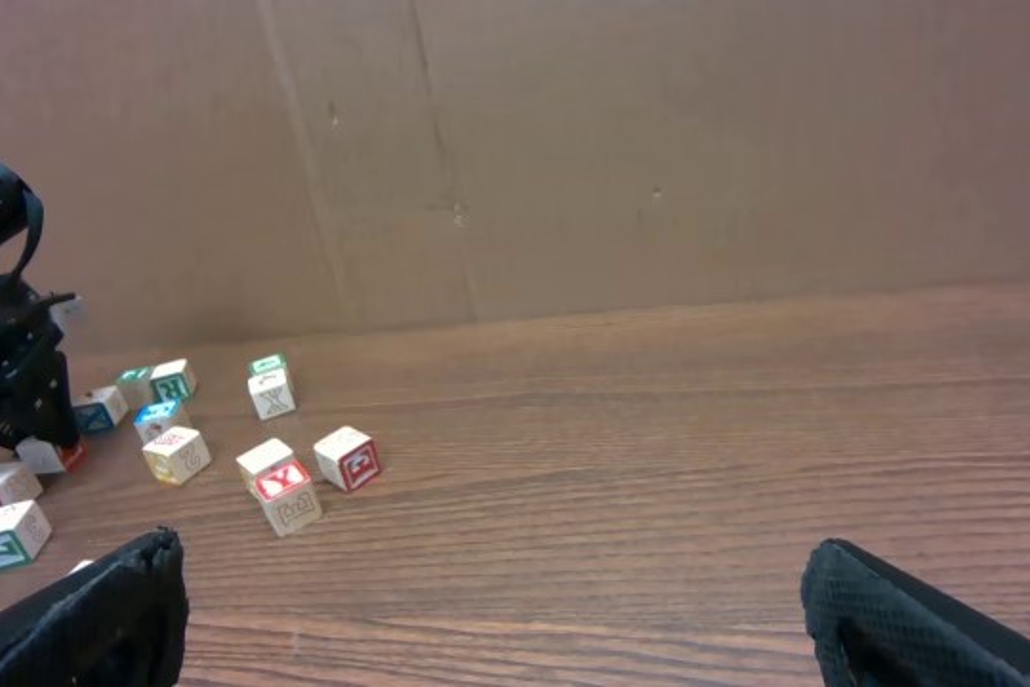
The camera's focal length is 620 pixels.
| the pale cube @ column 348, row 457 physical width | 3.6 cm. |
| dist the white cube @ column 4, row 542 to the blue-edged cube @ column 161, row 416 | 13.1 cm. |
